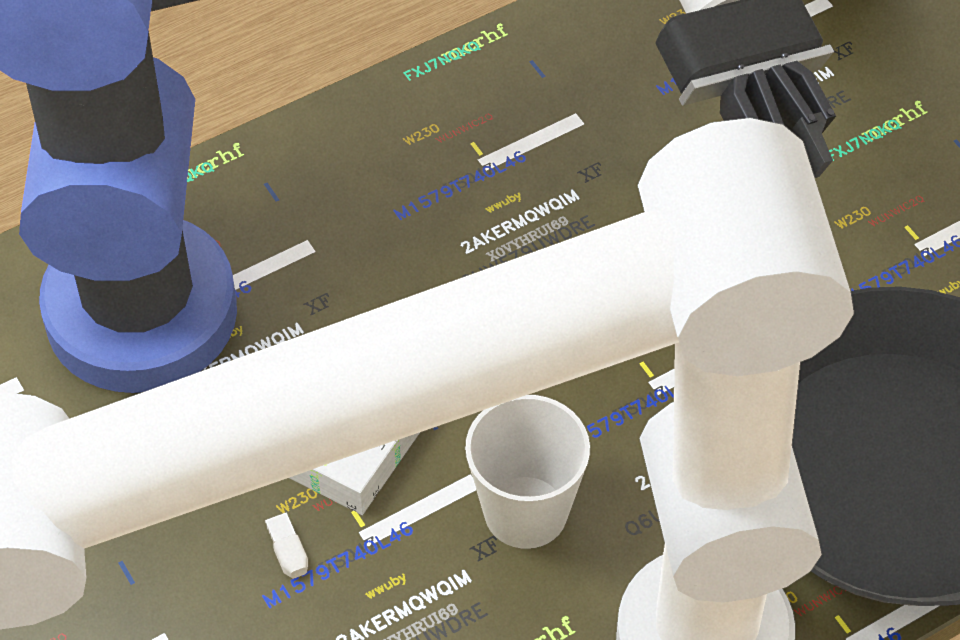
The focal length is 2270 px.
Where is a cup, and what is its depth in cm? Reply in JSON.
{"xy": [527, 465], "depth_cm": 147.6}
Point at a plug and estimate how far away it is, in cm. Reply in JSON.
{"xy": [287, 546], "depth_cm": 144.3}
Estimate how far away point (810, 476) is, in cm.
148.5
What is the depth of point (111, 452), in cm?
109.9
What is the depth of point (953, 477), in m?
1.484
